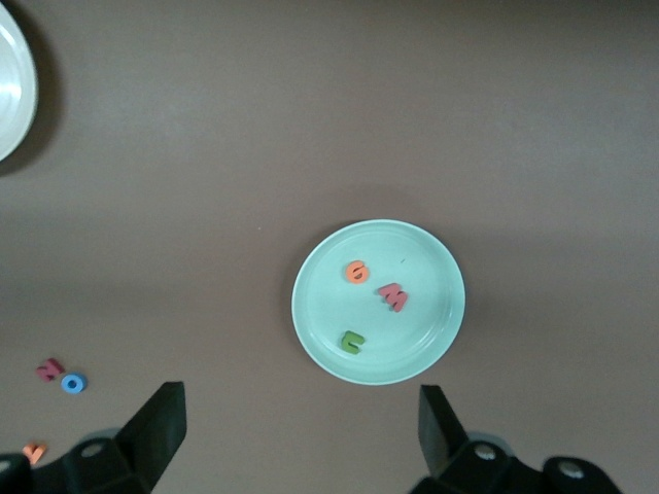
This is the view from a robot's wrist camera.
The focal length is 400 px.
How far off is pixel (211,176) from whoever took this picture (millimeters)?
443 millimeters

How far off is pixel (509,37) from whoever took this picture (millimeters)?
426 millimeters

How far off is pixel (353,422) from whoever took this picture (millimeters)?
510 millimeters

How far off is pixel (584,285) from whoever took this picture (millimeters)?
484 millimeters

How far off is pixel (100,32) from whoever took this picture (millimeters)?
410 millimeters

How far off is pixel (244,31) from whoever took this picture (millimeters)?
414 millimeters

